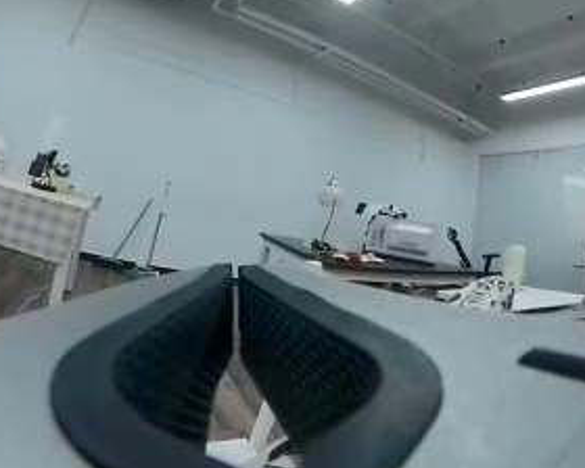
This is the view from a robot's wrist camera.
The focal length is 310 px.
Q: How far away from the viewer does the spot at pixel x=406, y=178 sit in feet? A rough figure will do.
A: 16 ft.
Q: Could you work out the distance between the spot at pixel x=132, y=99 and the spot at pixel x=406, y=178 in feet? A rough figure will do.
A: 13 ft.
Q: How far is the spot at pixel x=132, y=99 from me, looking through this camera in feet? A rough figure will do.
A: 9 ft.
